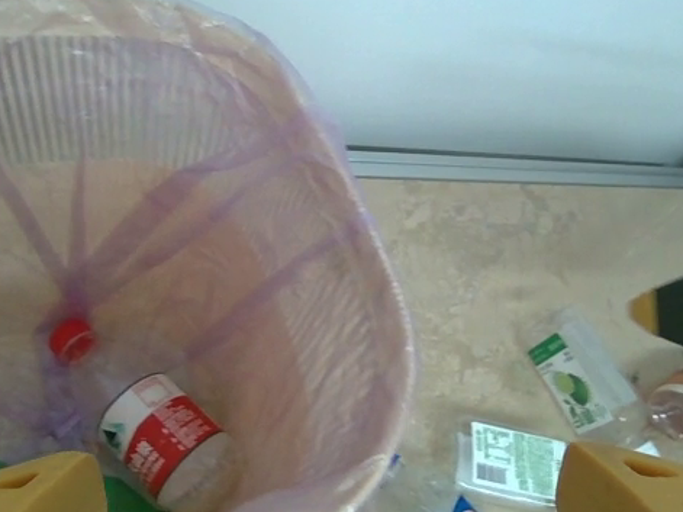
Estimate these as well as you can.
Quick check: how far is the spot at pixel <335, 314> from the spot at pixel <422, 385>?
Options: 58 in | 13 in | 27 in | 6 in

13 in

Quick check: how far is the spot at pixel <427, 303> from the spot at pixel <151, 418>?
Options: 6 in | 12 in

12 in

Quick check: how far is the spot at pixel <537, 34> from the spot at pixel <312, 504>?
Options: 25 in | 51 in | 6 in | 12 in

25 in

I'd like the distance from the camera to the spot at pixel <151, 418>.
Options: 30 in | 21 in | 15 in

15 in

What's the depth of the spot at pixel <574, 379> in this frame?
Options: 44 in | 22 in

22 in

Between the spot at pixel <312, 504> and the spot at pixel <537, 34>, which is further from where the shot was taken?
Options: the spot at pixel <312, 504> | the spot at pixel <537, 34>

the spot at pixel <537, 34>

